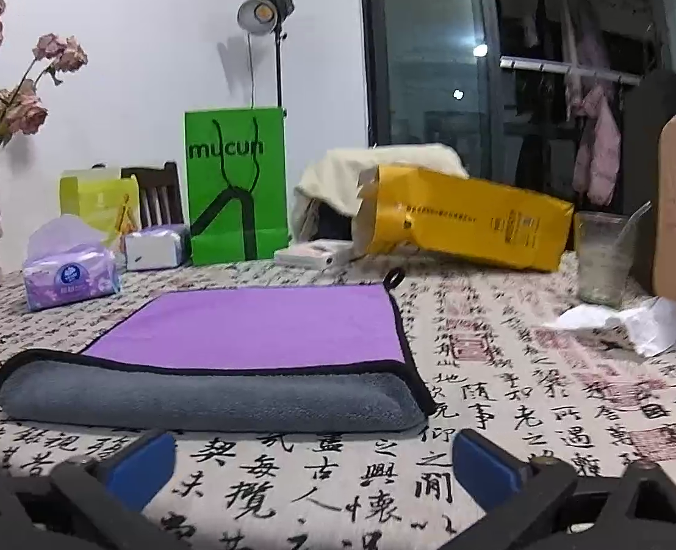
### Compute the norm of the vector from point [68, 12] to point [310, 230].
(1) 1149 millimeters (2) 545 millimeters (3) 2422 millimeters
1

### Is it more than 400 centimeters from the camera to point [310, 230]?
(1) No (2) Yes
1

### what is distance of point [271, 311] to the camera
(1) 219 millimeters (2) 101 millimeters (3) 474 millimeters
3

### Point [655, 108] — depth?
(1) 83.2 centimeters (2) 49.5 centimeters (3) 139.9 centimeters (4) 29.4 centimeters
2

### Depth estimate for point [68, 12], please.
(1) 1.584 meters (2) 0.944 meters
2

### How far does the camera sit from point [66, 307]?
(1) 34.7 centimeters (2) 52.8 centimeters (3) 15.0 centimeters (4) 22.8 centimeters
2

